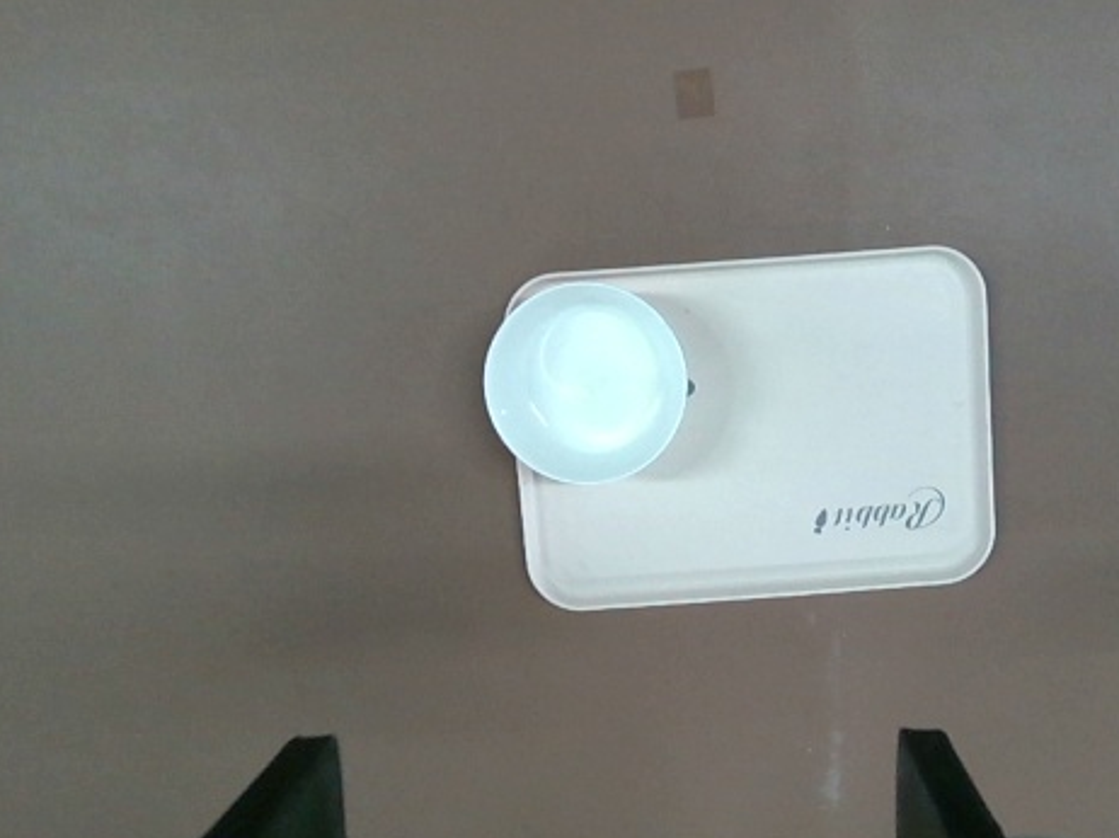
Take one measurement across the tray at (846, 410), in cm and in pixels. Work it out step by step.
True size ≈ 21.8 cm
Edge pixels: (743, 262), (766, 593)
Size in pixels = sqrt((766 - 743)^2 + (593 - 262)^2) = 332 px
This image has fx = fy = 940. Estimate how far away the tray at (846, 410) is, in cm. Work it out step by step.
Depth = focal length * true size / size in pixels = 940 * 21.8 / 332 = 61.7 cm
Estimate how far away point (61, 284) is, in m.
0.60
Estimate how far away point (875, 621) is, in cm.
62.7
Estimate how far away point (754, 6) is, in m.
0.58
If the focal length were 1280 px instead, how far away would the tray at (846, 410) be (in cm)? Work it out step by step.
Depth = focal length * true size / size in pixels = 1280 * 21.8 / 332 = 84.0 cm
